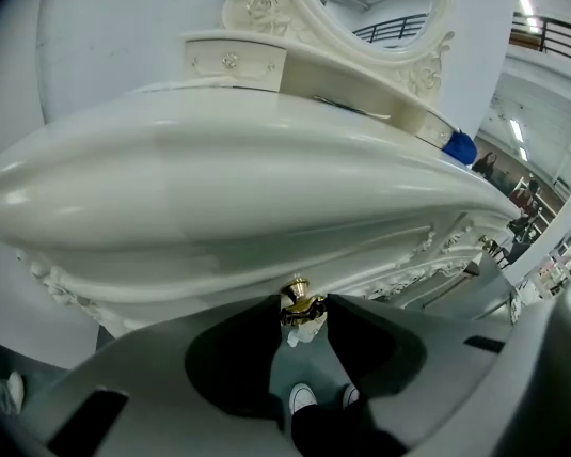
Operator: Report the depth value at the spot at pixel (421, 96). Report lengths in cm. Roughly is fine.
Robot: The camera is 31 centimeters from the spot at pixel (421, 96).
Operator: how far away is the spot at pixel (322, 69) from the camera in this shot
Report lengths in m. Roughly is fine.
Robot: Estimated at 0.25 meters.
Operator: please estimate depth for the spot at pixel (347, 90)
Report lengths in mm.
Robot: 304 millimeters, roughly.
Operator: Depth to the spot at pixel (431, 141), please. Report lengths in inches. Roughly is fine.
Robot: 13 inches or so.
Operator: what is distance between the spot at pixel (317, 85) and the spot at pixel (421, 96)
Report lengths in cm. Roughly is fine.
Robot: Around 36 centimeters.
